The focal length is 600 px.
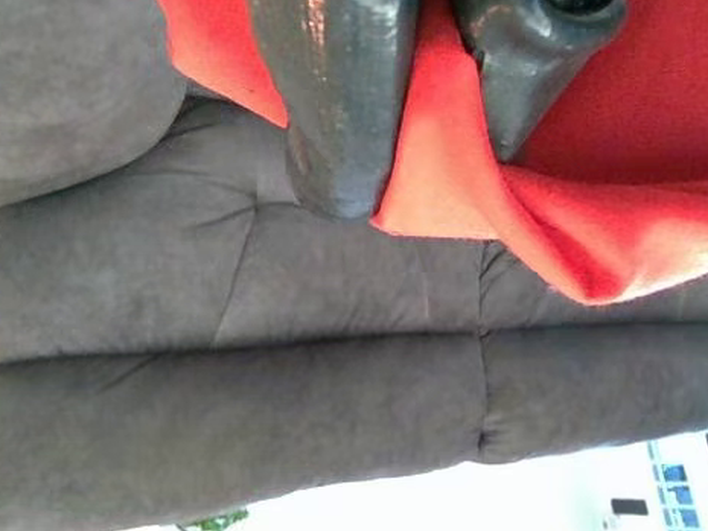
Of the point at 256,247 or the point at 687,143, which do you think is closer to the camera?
the point at 687,143

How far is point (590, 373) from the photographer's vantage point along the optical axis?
97.3 centimetres

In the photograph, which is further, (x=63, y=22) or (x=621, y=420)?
(x=621, y=420)

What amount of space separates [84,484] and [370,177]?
0.769 m

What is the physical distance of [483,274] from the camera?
0.959 metres

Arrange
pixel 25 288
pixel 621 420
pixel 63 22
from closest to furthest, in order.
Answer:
pixel 63 22 → pixel 25 288 → pixel 621 420

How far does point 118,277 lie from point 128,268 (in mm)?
16

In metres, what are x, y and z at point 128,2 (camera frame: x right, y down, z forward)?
(-0.179, -0.210, 0.484)

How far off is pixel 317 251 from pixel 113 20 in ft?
1.351

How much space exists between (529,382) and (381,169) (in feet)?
3.097

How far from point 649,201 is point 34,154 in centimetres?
67.5

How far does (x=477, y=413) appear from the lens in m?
0.929

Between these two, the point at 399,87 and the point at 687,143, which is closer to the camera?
the point at 399,87

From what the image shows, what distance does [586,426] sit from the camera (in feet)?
3.193

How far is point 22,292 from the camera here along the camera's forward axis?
71.7 centimetres

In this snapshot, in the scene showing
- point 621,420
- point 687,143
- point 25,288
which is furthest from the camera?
point 621,420

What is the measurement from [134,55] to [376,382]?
52.5cm

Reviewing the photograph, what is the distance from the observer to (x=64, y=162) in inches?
26.35

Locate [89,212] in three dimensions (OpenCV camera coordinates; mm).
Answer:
(-309, -63, 725)

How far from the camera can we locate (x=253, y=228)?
80.1cm

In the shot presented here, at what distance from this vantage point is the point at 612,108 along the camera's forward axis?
89mm

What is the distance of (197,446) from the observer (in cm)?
76.2

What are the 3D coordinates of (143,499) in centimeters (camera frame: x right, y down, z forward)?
(-25.0, 28.0, 74.8)
